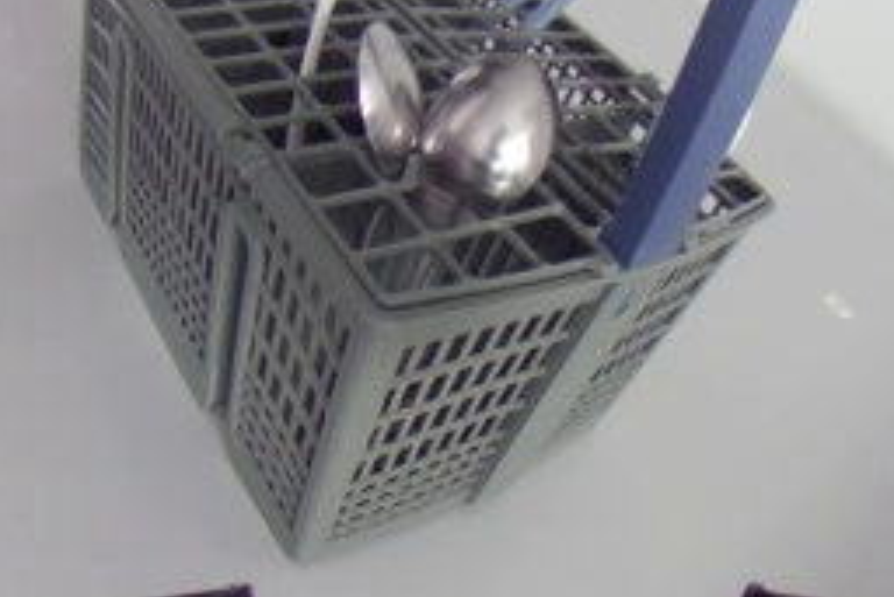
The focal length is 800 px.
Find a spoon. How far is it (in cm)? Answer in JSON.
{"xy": [494, 116], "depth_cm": 16.9}
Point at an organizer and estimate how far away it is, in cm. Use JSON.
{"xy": [403, 350], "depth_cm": 16.9}
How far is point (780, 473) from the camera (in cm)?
33.8
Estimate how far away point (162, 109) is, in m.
0.20
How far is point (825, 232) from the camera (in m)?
0.50
